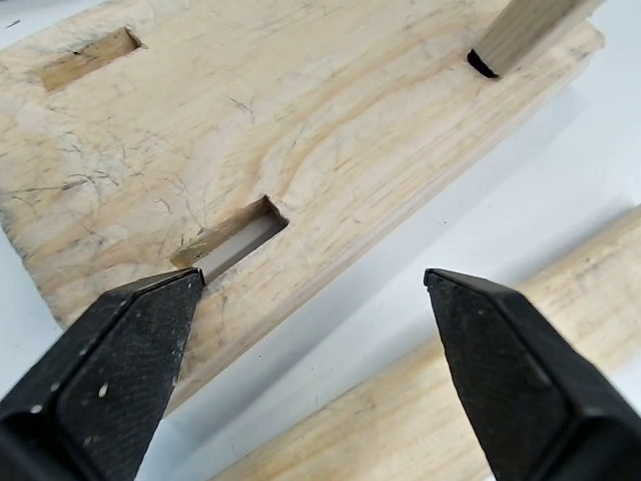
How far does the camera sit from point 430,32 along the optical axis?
128 millimetres

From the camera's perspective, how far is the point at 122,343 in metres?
0.06

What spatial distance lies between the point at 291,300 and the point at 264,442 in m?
0.05

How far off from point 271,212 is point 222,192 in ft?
0.06

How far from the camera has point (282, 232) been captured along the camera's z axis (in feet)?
0.34

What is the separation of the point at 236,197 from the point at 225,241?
0.01 metres

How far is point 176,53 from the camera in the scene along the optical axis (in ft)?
0.38

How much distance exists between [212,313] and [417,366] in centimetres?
7.4

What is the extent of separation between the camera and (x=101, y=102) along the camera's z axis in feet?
0.35

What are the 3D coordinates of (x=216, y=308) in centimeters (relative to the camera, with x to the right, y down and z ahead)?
(-3.2, 1.5, 9.7)

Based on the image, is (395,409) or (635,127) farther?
(635,127)

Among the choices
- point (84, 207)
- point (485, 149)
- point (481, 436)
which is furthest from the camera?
point (485, 149)

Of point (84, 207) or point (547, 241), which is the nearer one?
point (84, 207)

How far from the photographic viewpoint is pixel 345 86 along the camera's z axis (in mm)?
118

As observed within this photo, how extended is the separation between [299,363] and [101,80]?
126 millimetres

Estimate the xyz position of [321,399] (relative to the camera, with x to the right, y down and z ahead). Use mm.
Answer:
(2, 50, 109)

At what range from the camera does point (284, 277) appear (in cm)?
9.9

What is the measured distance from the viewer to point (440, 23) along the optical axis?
0.13 meters

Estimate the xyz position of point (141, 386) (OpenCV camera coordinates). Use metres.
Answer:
(-0.038, 0.028, 0.067)

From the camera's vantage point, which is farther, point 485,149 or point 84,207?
point 485,149

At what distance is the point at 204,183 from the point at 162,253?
0.088 ft

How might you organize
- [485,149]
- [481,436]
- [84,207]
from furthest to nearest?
[485,149], [84,207], [481,436]

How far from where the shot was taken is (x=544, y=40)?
11.0 cm
